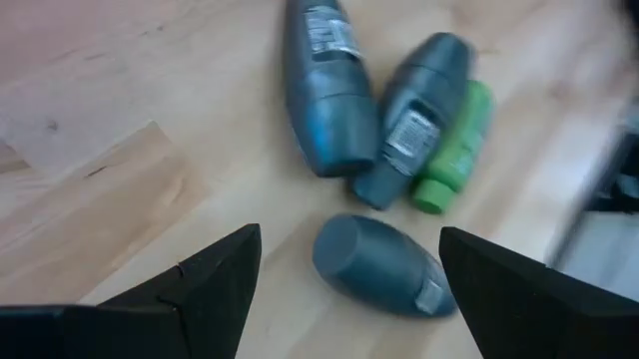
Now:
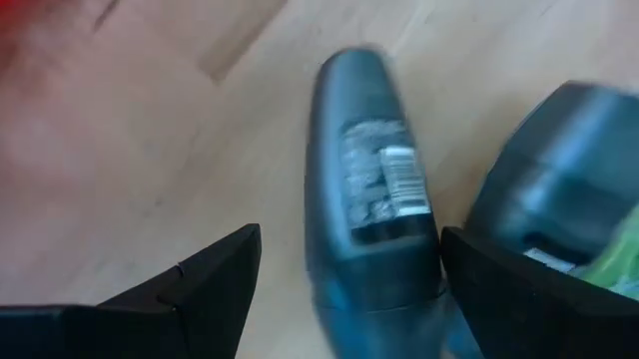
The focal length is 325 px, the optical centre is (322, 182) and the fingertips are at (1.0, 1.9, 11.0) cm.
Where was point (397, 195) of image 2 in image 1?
[340, 42]
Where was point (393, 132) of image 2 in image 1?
[337, 14]
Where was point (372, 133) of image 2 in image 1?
[325, 11]
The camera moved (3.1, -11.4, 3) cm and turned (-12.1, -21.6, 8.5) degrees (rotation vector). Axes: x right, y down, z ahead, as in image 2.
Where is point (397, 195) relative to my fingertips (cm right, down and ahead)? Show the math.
Match in image 1: (340, 42)
Lens distortion: small
With the camera's turn undone = (340, 42) rotated by (12.1, 21.6, -8.5) degrees = (451, -80)
Disparity in y = -80 - 195 = -275 px
Pixels from centre = -80 - 182 = -262 px
Depth = (focal length * move down - pixels from centre * move ahead) / disparity = (325 * (-11.4) - (-262) * 3) / (-275) = (-3705 - (-786)) / (-275) = -2919 / (-275) = 10.6 cm
Right of the camera = (x - centre x) * depth / focal length = (397 - 322) * 10.6 / 325 = 2.4 cm
Down from the camera = (y - centre y) * depth / focal length = (195 - 182) * 10.6 / 325 = 0.4 cm
Offset = (right, down, depth) - fingertips = (2.4, 0.4, 10.6) - (1.0, 1.9, 11.0) = (1.4, -1.5, -0.4) cm
Between the fingers? maybe
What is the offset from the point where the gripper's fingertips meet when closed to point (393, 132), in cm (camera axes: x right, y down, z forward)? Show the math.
Match in image 1: (337, 14)
Lens distortion: small
With the camera's turn undone = (337, 14) rotated by (12.1, 21.6, -8.5) degrees = (443, -117)
Disparity in y = -117 - 132 = -249 px
Pixels from centre = -117 - 182 = -299 px
Depth = (focal length * move down - pixels from centre * move ahead) / disparity = (325 * (-11.4) - (-299) * 3) / (-249) = (-3705 - (-897)) / (-249) = -2808 / (-249) = 11.3 cm
Right of the camera = (x - centre x) * depth / focal length = (393 - 322) * 11.3 / 325 = 2.5 cm
Down from the camera = (y - centre y) * depth / focal length = (132 - 182) * 11.3 / 325 = -1.7 cm
Offset = (right, down, depth) - fingertips = (2.5, -1.7, 11.3) - (1.0, 1.9, 11.0) = (1.5, -3.6, 0.3) cm
Between the fingers? no
